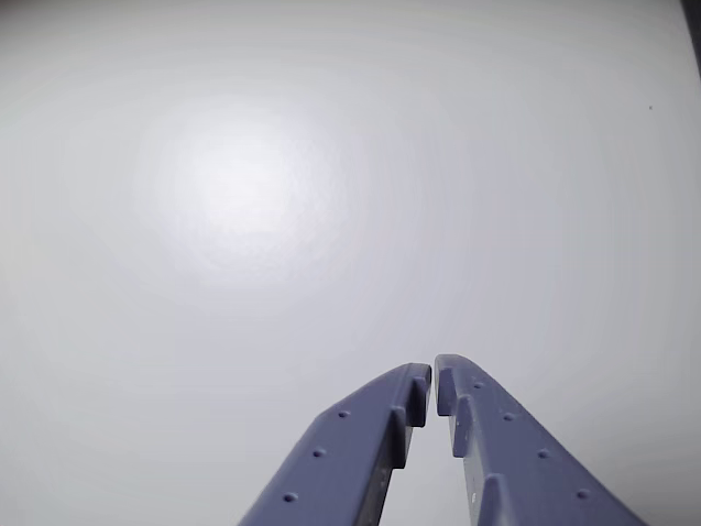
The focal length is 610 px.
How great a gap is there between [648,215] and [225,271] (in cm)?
23.8

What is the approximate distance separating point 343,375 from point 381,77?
16.2 centimetres

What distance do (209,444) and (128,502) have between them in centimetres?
6.9

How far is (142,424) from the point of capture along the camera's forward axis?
305 millimetres

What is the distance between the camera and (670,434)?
296 mm

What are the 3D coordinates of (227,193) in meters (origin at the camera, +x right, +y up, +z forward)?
(-0.066, 0.037, 0.316)

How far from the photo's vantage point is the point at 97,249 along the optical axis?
31.3 cm

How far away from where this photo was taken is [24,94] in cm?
32.6

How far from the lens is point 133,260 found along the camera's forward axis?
313mm

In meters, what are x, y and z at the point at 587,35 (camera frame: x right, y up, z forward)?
(0.142, 0.139, 0.321)

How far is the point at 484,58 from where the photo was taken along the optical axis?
32.1cm

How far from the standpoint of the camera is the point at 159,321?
0.31 meters

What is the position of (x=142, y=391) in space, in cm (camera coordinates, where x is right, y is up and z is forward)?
(-11.6, -7.0, 30.7)

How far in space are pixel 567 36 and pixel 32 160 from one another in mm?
338

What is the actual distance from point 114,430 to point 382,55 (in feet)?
0.86

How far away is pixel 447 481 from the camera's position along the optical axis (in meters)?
0.31

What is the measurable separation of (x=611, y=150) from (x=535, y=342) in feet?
0.39

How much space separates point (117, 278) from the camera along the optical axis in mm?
312
